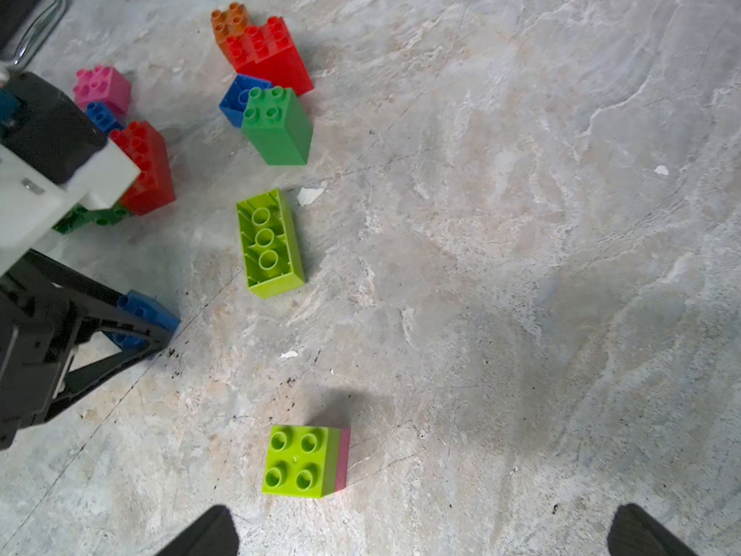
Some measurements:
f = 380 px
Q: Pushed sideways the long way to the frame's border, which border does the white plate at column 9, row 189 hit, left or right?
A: right
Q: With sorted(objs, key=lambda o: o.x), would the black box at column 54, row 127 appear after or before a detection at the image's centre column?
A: before
